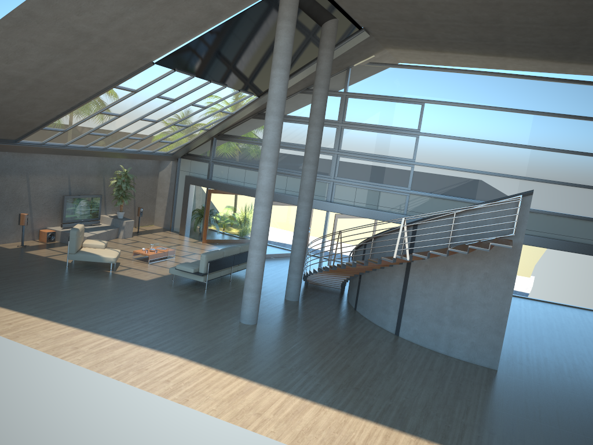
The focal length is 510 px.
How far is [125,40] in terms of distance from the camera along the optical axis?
33.0ft

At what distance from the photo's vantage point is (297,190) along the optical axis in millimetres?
17122

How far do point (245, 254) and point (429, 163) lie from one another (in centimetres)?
615

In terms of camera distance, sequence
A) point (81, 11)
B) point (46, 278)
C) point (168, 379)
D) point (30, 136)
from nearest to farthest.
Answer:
1. point (168, 379)
2. point (81, 11)
3. point (46, 278)
4. point (30, 136)

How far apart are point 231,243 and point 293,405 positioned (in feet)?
39.2

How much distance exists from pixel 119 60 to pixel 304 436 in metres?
8.30

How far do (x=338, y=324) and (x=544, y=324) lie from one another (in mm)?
6315

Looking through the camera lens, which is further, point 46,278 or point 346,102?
point 346,102

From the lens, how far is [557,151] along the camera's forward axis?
14.5 meters

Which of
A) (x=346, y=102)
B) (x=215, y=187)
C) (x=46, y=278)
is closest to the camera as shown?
(x=46, y=278)

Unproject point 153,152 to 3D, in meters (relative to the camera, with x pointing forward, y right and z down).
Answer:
(18.01, -5.03, -2.47)

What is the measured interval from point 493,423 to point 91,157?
14.5m

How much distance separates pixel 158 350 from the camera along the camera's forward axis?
9025mm

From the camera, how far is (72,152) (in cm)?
1504

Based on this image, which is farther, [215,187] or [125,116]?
[215,187]

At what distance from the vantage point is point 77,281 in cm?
1225

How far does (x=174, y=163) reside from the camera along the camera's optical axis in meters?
20.0

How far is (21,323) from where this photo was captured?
9377mm

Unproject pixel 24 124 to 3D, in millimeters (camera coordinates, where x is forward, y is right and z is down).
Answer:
(12377, -6553, -2366)

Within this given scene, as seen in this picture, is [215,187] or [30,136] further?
[215,187]

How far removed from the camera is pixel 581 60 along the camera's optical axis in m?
13.6

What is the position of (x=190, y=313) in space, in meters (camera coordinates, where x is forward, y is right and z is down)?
(11.09, -2.29, 1.97)

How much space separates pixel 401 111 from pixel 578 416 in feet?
31.9
